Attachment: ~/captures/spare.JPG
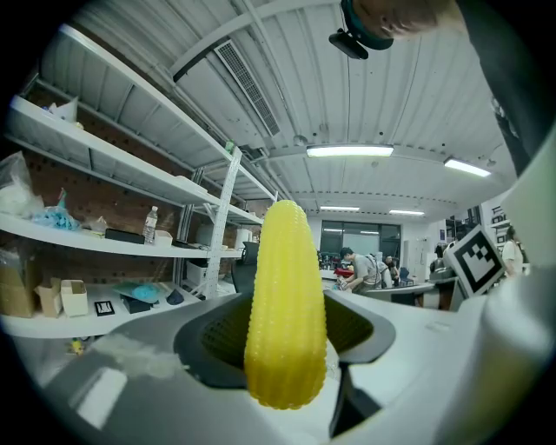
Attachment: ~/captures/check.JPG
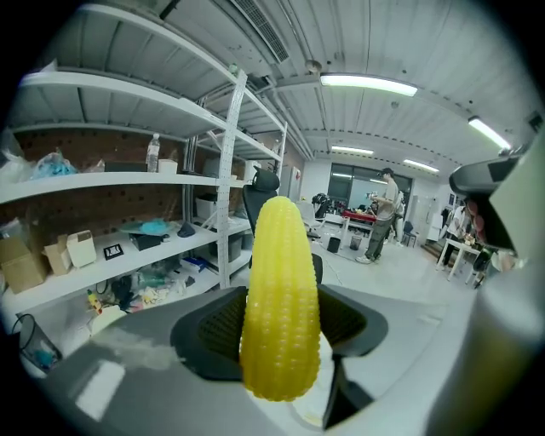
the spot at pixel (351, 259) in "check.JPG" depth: 209 cm
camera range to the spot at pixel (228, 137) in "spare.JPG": 158 cm
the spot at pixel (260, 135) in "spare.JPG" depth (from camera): 155 cm
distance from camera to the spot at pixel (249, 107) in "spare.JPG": 117 cm
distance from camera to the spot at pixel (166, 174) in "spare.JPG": 57 cm
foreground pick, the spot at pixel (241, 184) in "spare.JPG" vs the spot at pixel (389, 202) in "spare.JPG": the spot at pixel (241, 184) in "spare.JPG"
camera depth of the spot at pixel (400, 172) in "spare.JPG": 202 cm
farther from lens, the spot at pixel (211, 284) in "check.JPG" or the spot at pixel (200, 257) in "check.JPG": the spot at pixel (200, 257) in "check.JPG"
